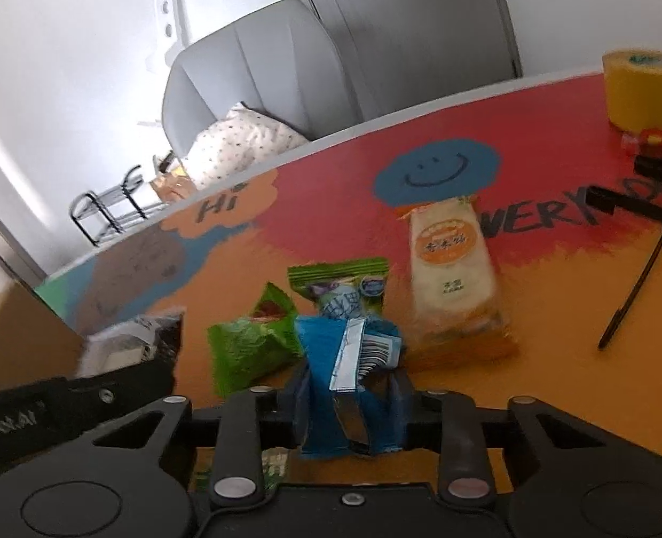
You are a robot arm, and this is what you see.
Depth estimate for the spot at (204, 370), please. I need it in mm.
~231 mm.
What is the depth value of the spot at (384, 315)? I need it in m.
~0.20 m.
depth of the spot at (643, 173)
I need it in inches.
~7 in.
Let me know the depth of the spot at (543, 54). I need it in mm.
~1222 mm.
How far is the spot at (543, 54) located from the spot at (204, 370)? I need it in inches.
~63 in.
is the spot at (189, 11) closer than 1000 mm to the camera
No.
